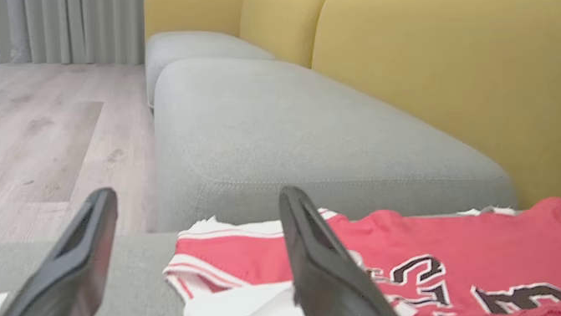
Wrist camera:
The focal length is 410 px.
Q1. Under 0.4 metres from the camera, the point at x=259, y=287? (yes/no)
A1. Yes

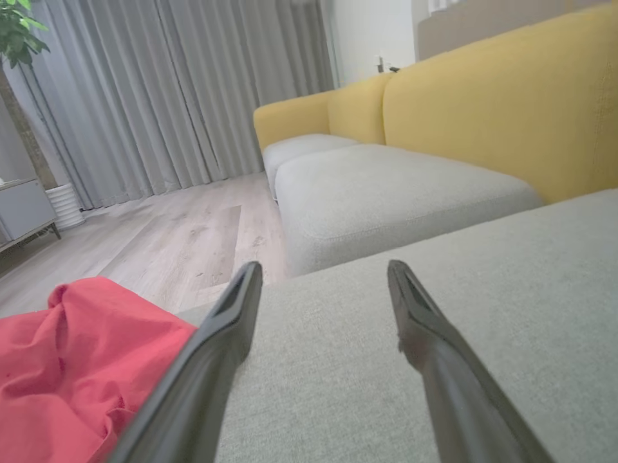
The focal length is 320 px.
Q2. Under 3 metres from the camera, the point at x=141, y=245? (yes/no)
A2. Yes

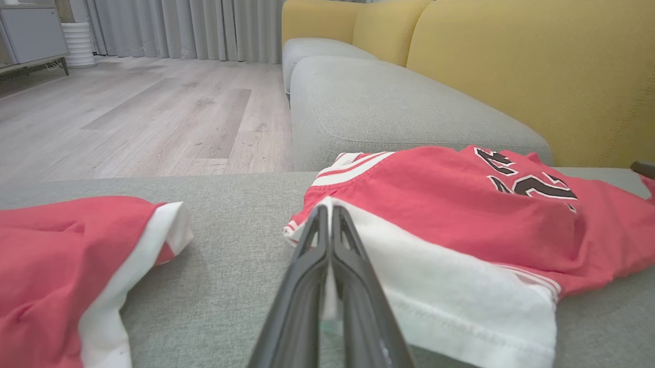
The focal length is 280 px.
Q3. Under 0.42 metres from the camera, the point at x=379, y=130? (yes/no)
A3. No

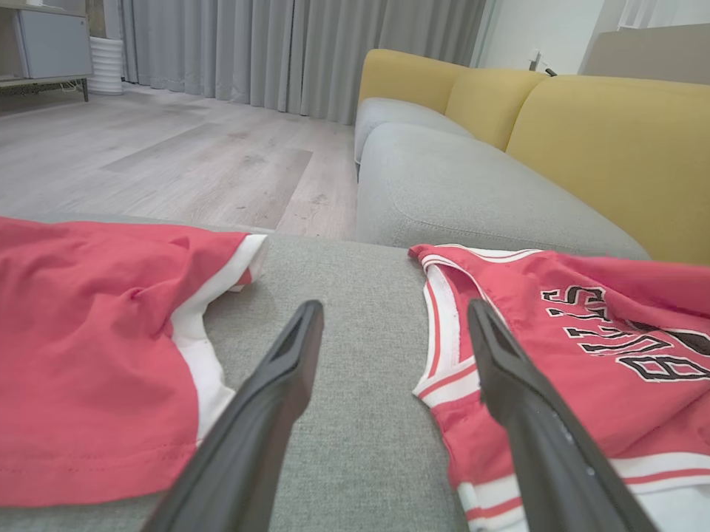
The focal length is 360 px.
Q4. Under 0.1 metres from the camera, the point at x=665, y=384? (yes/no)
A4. No

